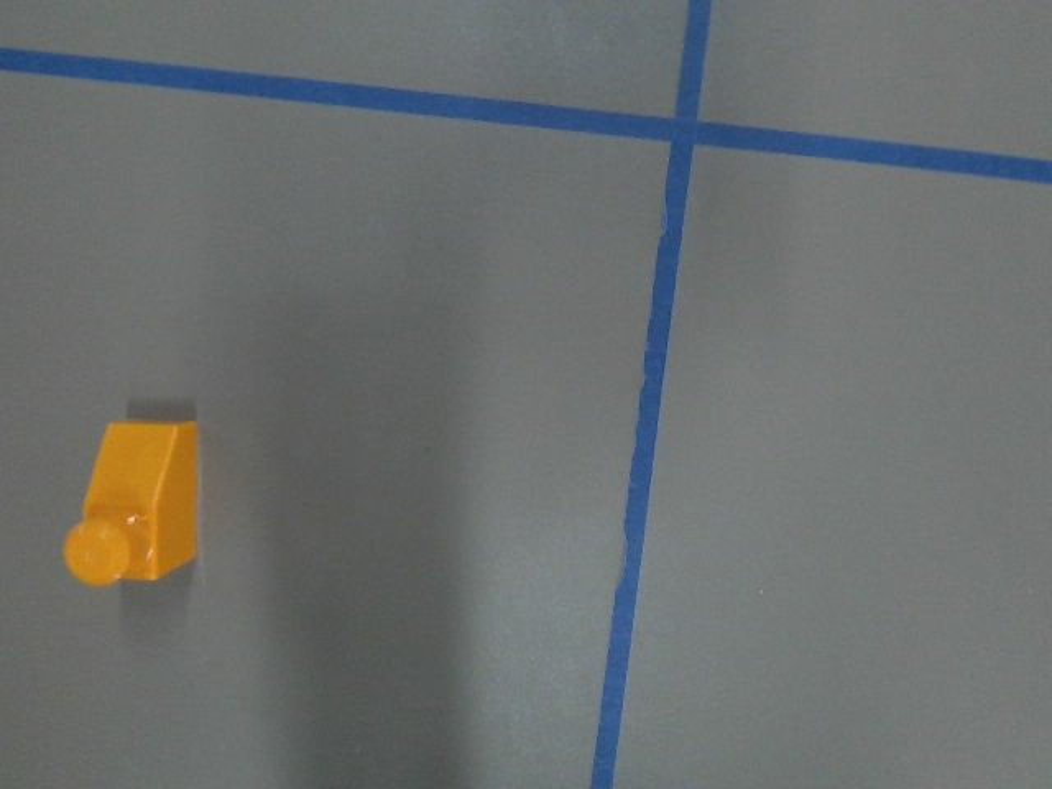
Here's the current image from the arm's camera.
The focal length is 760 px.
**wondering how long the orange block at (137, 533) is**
6.7 cm

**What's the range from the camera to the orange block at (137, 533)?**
30.9 cm

